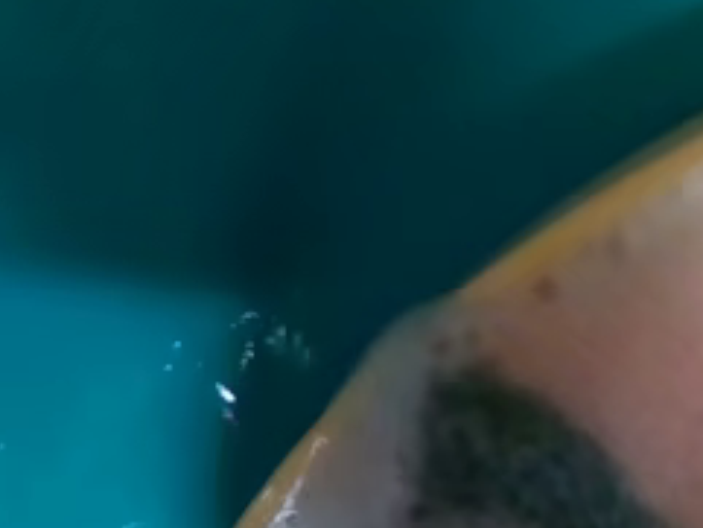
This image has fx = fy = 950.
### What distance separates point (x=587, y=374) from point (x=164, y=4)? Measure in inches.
2.2 inches

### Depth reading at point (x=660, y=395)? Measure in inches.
3.7 inches

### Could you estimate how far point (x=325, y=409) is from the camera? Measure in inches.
4.1 inches

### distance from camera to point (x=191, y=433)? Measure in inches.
4.3 inches

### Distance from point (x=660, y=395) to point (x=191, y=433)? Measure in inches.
2.0 inches

